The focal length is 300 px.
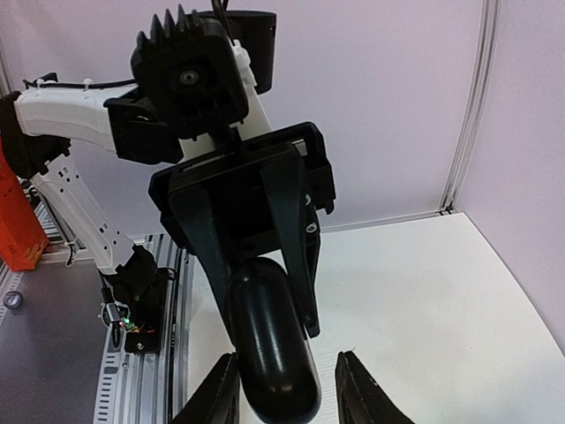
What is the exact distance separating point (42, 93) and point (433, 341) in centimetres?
67.7

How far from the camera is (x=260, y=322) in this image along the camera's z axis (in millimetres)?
90

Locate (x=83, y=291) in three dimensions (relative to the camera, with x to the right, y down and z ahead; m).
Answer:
(-0.448, 0.180, 0.555)

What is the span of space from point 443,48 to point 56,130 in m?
0.694

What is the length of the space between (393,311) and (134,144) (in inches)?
19.56

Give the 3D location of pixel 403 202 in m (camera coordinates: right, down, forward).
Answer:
(0.321, -0.023, 0.762)

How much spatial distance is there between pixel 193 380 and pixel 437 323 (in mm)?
438

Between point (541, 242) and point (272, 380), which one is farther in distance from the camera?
point (541, 242)

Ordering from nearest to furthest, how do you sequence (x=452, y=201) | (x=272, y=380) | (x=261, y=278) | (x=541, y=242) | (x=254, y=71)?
(x=272, y=380) < (x=261, y=278) < (x=254, y=71) < (x=541, y=242) < (x=452, y=201)

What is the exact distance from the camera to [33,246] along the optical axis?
0.605 meters

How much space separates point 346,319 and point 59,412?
553 millimetres

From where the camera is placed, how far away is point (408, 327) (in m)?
0.482

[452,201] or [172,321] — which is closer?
[172,321]

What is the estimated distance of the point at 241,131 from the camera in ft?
0.543

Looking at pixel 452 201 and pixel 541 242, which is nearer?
pixel 541 242

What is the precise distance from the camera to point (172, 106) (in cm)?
10.6

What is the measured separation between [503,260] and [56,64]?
1.039 meters

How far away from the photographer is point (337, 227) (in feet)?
2.520

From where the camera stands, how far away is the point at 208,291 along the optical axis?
571 mm

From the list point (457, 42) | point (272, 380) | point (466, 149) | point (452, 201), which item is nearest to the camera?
point (272, 380)

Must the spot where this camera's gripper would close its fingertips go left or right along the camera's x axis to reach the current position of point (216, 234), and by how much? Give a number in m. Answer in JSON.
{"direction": "left", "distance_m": 0.030}

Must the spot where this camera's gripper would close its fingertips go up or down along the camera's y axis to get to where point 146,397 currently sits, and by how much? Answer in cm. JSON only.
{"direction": "down", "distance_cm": 25.0}

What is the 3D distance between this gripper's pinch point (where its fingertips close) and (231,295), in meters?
0.031

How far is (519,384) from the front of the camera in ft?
1.153

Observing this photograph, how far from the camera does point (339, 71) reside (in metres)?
0.528

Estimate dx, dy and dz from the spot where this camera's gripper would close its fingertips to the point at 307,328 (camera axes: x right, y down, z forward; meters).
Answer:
(0.008, -0.009, 0.014)

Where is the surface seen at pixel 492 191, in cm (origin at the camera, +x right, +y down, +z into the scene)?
(50.0, -4.8, 60.3)
